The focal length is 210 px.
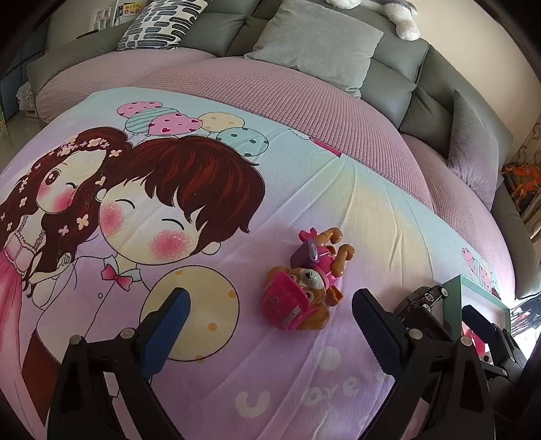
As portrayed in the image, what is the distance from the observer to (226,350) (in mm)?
110

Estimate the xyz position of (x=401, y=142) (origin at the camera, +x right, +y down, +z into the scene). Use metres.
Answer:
(0.373, -0.256, 0.461)

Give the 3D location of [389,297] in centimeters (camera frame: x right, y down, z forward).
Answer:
(10.9, 5.8, 16.0)

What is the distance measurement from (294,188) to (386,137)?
1.273ft

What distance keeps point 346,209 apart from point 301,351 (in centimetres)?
14.1

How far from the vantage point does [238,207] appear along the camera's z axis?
162 millimetres

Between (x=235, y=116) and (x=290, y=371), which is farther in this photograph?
(x=235, y=116)

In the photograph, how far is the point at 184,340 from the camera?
106mm

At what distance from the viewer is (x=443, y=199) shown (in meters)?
0.380

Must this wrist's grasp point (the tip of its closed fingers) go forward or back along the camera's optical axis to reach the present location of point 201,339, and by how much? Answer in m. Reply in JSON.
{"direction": "back", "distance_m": 0.022}

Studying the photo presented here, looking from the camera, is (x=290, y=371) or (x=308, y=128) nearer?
(x=290, y=371)

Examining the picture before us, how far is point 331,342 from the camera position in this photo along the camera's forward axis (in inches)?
5.05

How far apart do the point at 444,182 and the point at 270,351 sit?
2.029ft

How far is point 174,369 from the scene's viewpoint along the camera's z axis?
0.308ft

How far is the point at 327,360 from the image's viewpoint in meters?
0.121

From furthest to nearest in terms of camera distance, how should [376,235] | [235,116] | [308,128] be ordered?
[308,128], [235,116], [376,235]

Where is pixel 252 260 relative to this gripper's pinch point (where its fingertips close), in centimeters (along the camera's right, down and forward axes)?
(-1.2, -1.6, 1.3)

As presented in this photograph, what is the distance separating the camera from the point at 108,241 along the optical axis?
0.118 meters

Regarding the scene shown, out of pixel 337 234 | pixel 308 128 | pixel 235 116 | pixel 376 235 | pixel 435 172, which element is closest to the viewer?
pixel 337 234

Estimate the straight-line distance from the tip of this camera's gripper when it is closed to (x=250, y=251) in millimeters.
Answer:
30

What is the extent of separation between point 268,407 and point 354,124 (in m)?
0.468

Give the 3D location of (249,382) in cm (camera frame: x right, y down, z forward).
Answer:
(-1.2, 9.0, 10.2)

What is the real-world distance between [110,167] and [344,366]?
255 mm

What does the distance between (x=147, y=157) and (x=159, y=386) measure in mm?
185

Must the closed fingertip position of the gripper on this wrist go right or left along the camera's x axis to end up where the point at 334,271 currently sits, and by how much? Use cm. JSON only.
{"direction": "right", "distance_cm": 4.3}

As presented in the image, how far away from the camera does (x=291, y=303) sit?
103mm

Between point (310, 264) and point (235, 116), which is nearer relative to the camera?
point (310, 264)
